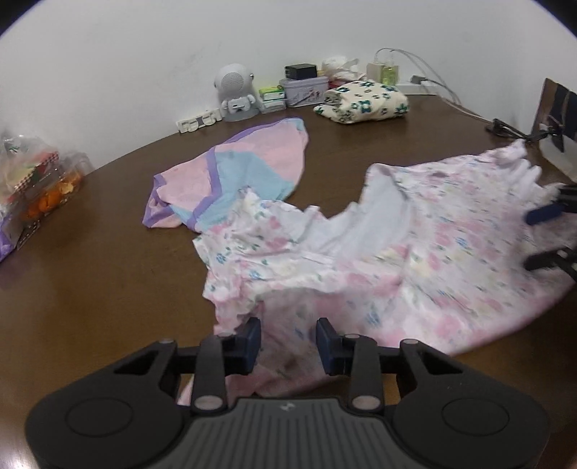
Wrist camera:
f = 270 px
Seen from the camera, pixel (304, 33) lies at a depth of 18.3 inches.
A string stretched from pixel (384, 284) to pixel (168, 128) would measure 24.1 inches.
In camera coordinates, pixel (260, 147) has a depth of 13.7 inches.
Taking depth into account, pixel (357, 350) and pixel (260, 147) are 12.7 inches apart.
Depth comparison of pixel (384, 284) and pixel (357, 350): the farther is pixel (384, 284).
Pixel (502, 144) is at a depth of 14.6 inches.
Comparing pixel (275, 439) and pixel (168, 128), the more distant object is pixel (168, 128).
